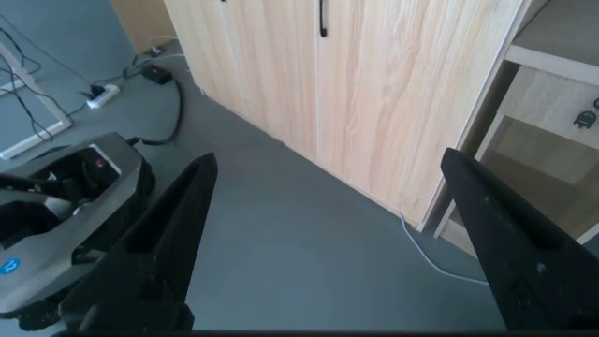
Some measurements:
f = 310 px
Which has more distance from the camera: pixel (197, 306) or pixel (193, 100)?
(A) pixel (193, 100) (B) pixel (197, 306)
Answer: (A)
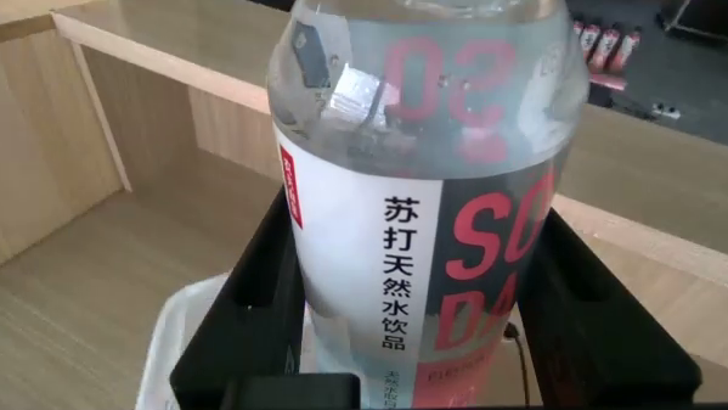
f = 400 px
Which has more distance from the camera: pixel (255, 89) or pixel (91, 387)?
(A) pixel (91, 387) (B) pixel (255, 89)
Answer: (A)
